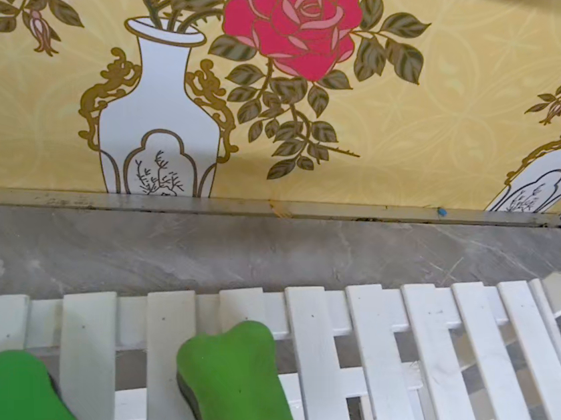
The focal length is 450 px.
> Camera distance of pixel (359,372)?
Pixel (359,372) sits about 19.6 centimeters away.
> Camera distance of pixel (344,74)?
Pixel (344,74) sits about 48.1 centimeters away.
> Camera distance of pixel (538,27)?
Pixel (538,27) sits about 46.1 centimeters away.
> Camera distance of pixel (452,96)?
Pixel (452,96) sits about 51.9 centimeters away.
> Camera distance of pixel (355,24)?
Pixel (355,24) sits about 43.9 centimeters away.
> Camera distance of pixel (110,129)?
Pixel (110,129) sits about 50.3 centimeters away.
